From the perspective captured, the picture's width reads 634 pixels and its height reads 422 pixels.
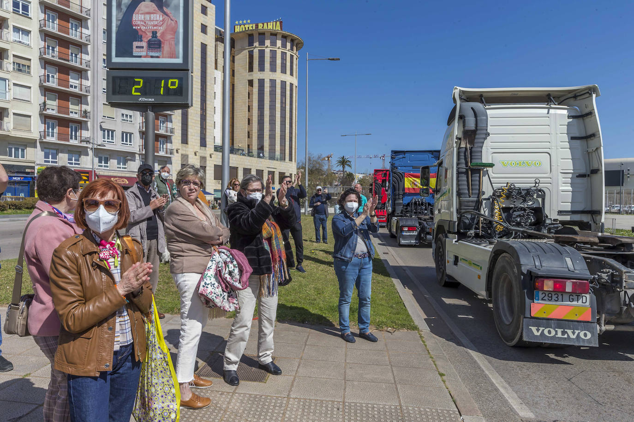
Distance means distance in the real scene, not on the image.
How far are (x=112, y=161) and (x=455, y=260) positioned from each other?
48883 mm

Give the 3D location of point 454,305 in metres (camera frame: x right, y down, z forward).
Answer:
(2.39, 1.63, 7.37)

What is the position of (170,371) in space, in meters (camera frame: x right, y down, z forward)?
(-0.83, 0.91, 2.41)

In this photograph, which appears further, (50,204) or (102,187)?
(50,204)

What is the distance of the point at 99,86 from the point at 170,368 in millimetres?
53087

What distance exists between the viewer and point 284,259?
432cm

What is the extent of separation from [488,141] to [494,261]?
8.39 ft

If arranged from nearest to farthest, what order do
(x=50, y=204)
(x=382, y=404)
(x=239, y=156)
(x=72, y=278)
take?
1. (x=72, y=278)
2. (x=50, y=204)
3. (x=382, y=404)
4. (x=239, y=156)

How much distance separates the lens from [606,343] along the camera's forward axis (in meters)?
5.39

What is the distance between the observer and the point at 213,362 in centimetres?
432

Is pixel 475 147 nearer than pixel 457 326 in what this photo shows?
No

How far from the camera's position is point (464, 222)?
747 cm

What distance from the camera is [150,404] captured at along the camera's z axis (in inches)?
92.6

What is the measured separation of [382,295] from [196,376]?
175 inches

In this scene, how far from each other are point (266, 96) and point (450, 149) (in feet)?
228

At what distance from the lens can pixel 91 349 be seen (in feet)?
6.68

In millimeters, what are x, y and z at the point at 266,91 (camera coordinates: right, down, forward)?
(-8675, -20748, 73750)

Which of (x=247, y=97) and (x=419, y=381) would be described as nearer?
(x=419, y=381)

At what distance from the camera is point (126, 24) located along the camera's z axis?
7012mm

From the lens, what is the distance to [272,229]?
13.4ft

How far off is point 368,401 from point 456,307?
162 inches

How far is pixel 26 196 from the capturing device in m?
40.3

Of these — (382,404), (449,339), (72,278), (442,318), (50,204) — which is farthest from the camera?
(442,318)
